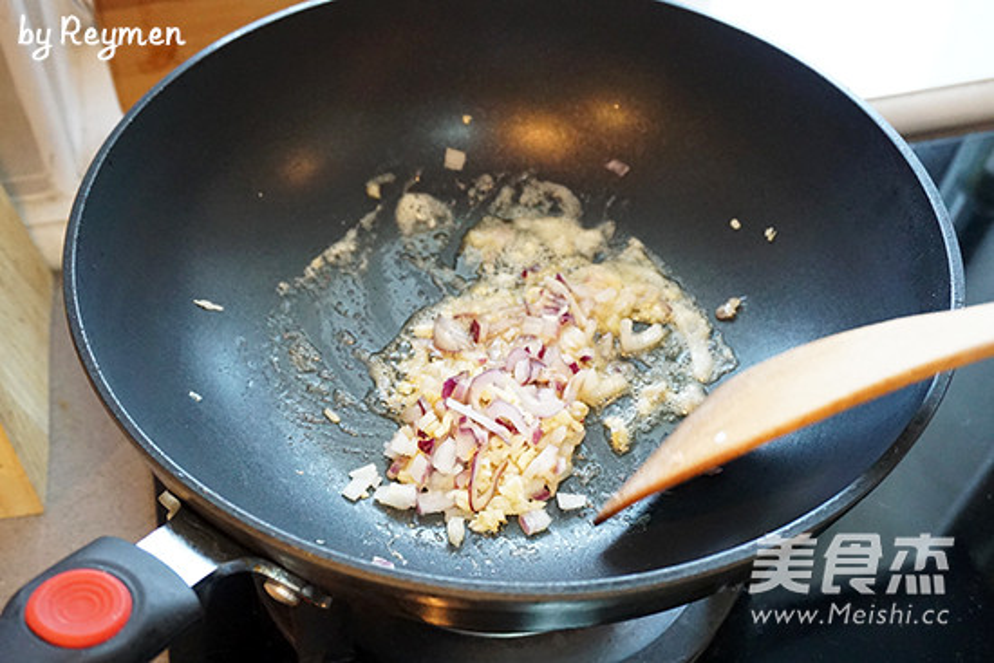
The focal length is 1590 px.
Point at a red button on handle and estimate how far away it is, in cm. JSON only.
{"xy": [78, 607], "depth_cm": 51.5}
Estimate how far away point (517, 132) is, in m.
0.768
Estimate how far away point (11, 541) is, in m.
0.689
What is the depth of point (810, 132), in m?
0.707
